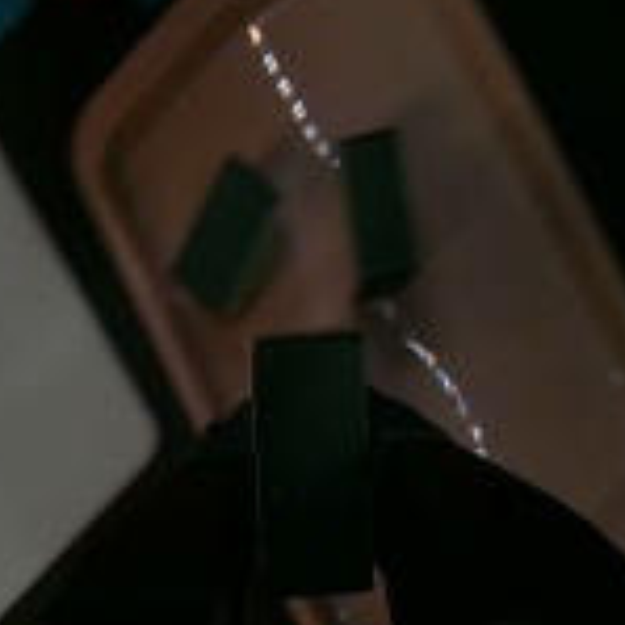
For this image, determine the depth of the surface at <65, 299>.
around 254 millimeters
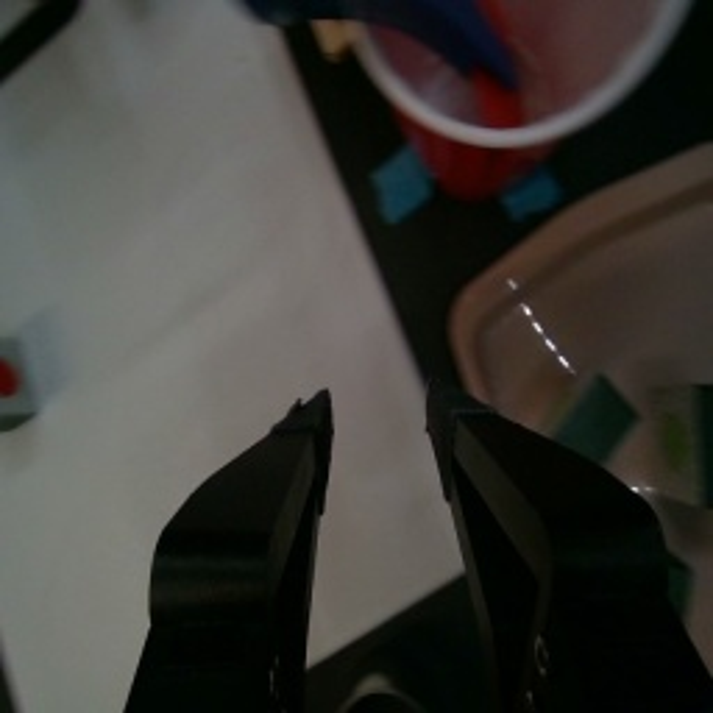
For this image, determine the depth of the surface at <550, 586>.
around 71 millimeters
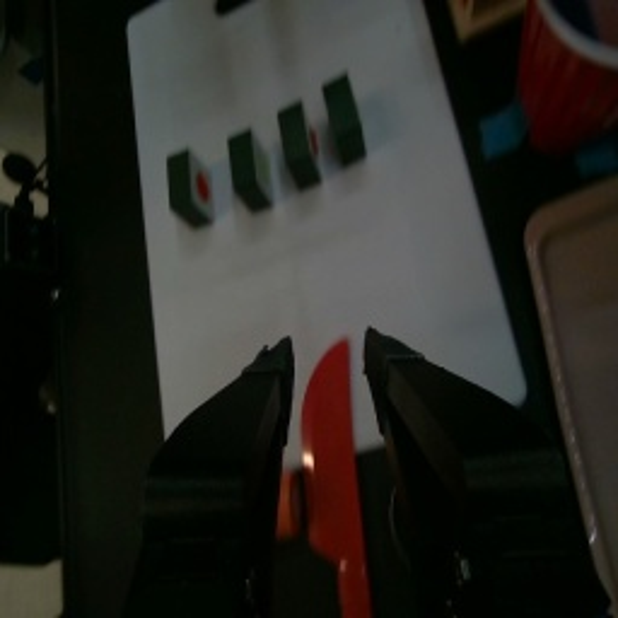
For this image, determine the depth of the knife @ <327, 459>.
around 277 millimeters
